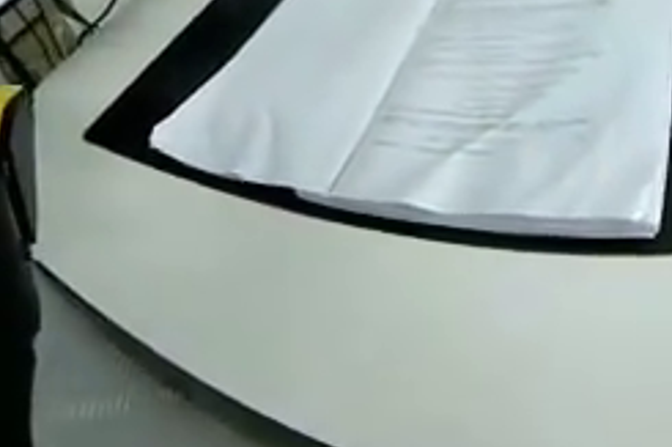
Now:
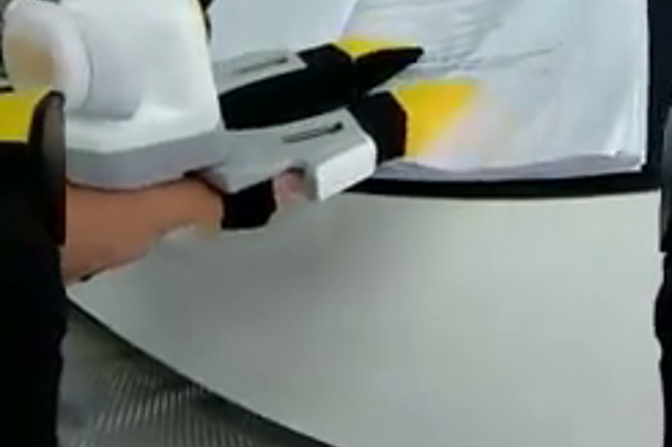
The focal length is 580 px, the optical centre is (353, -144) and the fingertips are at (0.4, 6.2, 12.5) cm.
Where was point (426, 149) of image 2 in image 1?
[462, 196]
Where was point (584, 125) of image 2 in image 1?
[611, 190]
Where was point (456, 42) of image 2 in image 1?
[497, 103]
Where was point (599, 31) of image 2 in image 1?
[630, 111]
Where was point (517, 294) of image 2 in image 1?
[534, 329]
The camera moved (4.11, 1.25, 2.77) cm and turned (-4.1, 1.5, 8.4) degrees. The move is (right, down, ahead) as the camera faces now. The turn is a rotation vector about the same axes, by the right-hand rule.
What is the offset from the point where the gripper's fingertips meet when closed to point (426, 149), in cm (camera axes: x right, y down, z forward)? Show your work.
Match in image 1: (462, 196)
Lens distortion: too large to triangulate
Depth: about 23.9 cm
Right of the camera: about 3.3 cm
Down from the camera: about 13.4 cm
From the fingertips = (right, down, depth) - fingertips = (3.3, 13.4, 23.9) - (0.4, 6.2, 12.5) = (2.9, 7.2, 11.4) cm
If I closed now, would that point be between the fingertips? no
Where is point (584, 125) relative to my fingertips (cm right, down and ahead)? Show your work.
Match in image 1: (611, 190)
Lens distortion: too large to triangulate
Depth: about 20.7 cm
Right of the camera: about 9.5 cm
Down from the camera: about 11.1 cm
From the fingertips = (right, down, depth) - fingertips = (9.5, 11.1, 20.7) - (0.4, 6.2, 12.5) = (9.1, 4.9, 8.2) cm
If I closed now, would that point be between the fingertips? no
